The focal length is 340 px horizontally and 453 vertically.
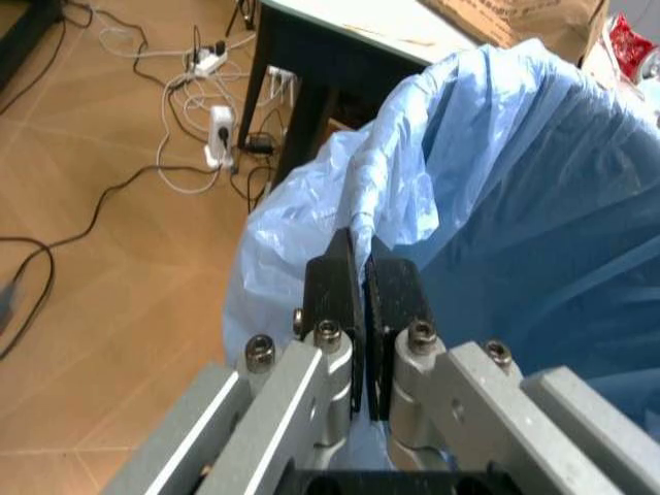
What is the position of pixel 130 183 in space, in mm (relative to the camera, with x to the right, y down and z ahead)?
(-651, -159, 1089)

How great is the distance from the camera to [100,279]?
0.894 m

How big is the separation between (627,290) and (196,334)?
90.4 cm

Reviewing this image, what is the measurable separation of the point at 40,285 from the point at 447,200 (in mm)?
1031

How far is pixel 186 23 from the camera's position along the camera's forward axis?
1.730m

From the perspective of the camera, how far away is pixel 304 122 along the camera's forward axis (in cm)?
39.1

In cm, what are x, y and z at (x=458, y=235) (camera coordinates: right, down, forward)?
(8.2, -0.6, 21.1)

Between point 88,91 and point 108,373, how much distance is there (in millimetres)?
897

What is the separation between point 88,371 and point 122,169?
1.796 ft

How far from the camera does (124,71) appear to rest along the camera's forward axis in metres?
1.371

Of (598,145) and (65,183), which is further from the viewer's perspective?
(65,183)

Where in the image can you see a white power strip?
(221, 131)

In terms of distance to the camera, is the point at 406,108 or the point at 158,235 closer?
the point at 406,108

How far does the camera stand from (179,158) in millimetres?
1221

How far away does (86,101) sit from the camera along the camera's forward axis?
121.3 centimetres

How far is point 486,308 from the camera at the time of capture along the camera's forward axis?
232mm

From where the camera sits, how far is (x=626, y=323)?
0.192 m

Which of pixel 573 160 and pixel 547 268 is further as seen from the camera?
pixel 547 268
